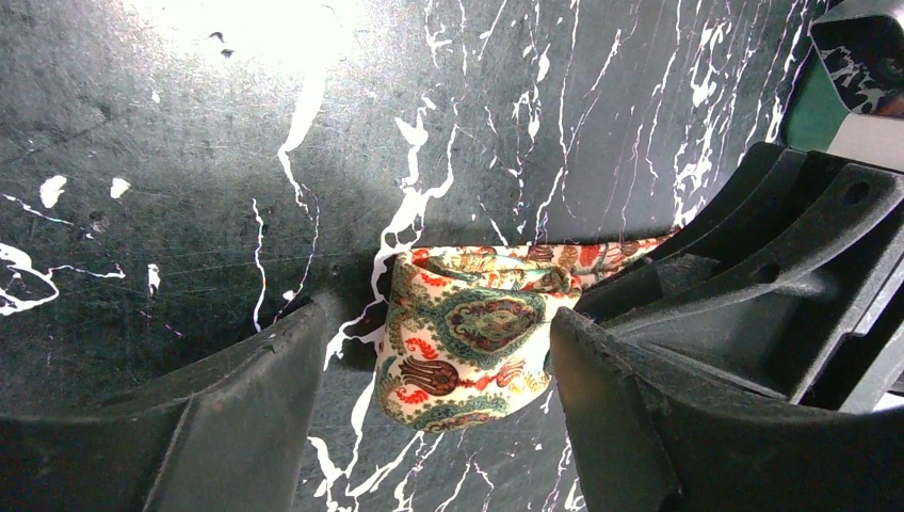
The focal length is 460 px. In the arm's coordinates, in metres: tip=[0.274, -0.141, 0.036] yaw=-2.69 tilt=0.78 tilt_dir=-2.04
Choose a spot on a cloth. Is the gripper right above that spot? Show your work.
Cloth: at (479, 298)
Spot straight below the gripper: (436, 315)
Offset right in the picture: about 0.011 m
Offset up in the picture: about 0.007 m
Picture right, in the arm's axes = (cos(yaw), sin(yaw)) = (cos(-2.69), sin(-2.69)) = (-0.900, -0.436)
Picture up, in the arm's axes = (-sin(yaw), cos(yaw)) = (0.436, -0.900)
Move = offset right * picture right + offset up * picture up = 0.011 * (-0.900, -0.436) + 0.007 * (0.436, -0.900) = (-0.007, -0.011) m
Target = tip + move = (0.274, -0.141) + (-0.007, -0.011) = (0.267, -0.152) m
Distance to move = sqrt((-0.007)^2 + (-0.011)^2) = 0.013 m
Lined up (within 0.02 m)? 0.013 < 0.02, so yes
